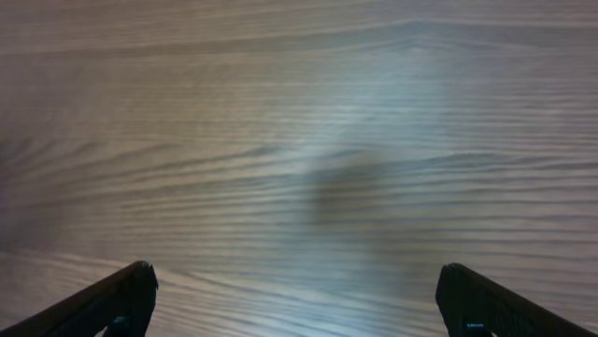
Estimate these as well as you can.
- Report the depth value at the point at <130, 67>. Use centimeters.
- The depth is 29.0cm.
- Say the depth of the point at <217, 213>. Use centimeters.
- Somewhere near 27.6cm.
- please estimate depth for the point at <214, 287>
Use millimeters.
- The depth is 279mm.
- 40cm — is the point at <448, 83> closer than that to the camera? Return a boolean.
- true
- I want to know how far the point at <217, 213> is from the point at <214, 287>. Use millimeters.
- Estimated: 69mm.
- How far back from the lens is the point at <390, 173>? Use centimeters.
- I'd say 24.3cm.
